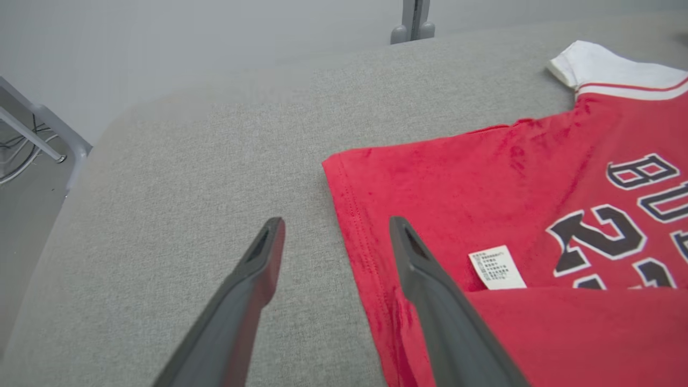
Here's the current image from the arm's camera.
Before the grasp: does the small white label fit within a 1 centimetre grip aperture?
No.
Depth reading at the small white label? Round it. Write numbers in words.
Eighteen centimetres.
